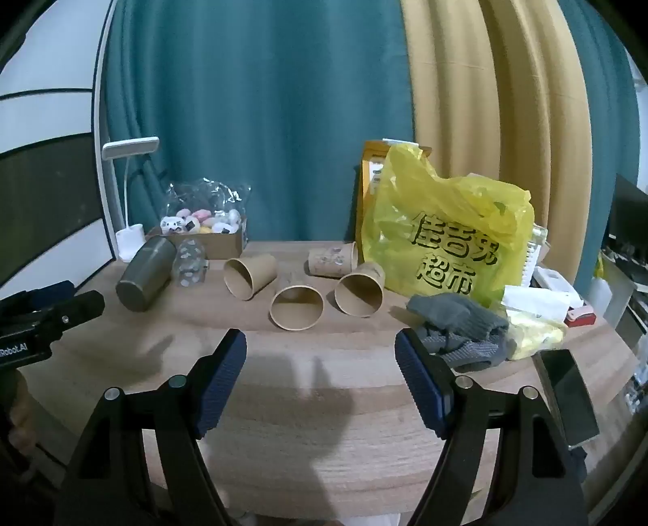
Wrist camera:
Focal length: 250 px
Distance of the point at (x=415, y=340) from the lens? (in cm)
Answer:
9.8 cm.
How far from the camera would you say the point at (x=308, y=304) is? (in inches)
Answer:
15.4 in.
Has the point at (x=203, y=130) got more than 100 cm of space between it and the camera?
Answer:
No.
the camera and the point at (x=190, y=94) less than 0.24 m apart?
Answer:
No.
